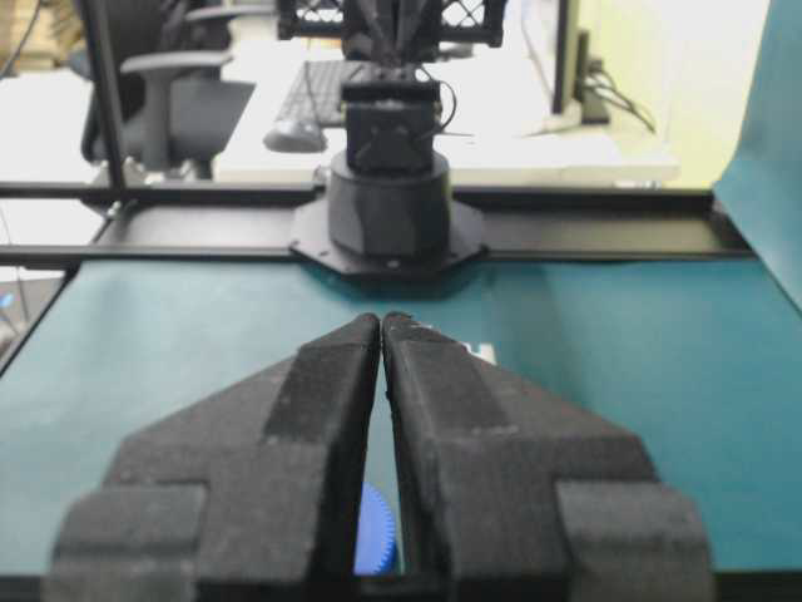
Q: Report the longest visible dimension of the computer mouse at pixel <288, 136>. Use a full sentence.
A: The estimate for the length of the computer mouse at pixel <288, 136> is 79 mm.
